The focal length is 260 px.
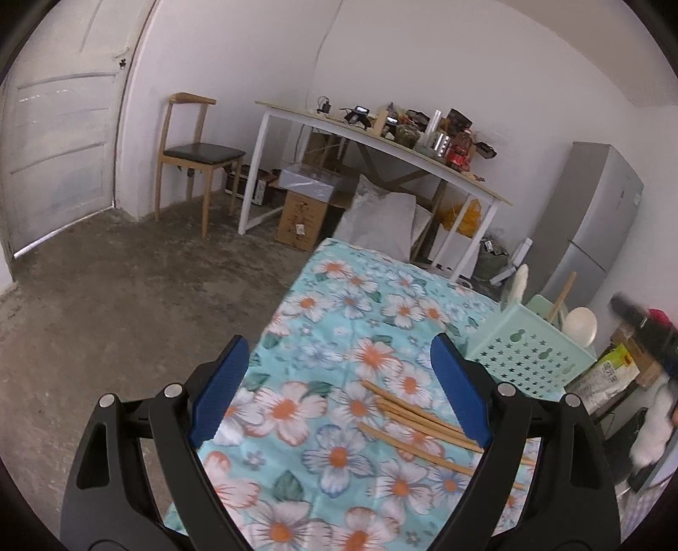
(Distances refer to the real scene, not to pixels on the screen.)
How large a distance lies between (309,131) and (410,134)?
0.701 m

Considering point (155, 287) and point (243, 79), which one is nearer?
point (155, 287)

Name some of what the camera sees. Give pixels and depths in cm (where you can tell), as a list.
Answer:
- floral cloth [321, 339]: 30.0 cm
- mint green perforated basket [525, 360]: 27.4 cm
- wooden handle [561, 297]
- white spoon [580, 324]
- wooden chair [194, 157]: 101.9 cm
- white spatula [519, 282]: 26.2 cm

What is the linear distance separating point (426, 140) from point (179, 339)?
1.537 metres

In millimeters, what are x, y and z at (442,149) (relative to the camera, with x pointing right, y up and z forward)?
(561, 664, 1256)

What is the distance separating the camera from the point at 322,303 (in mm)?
356

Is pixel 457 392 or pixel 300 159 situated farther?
pixel 300 159

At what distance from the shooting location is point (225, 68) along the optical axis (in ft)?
3.787

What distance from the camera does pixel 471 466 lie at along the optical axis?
192mm

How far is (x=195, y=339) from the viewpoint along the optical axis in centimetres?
74.8

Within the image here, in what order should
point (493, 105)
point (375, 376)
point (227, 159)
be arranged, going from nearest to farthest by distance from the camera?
point (375, 376)
point (227, 159)
point (493, 105)

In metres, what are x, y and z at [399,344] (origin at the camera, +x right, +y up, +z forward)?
(0.074, -0.094, 0.314)

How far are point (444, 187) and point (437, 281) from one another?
1582 mm

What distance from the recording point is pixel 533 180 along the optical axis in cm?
177.1

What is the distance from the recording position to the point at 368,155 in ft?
6.162

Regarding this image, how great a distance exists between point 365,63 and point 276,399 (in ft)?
8.422

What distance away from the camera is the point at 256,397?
212mm

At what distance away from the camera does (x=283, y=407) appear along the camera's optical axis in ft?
0.671
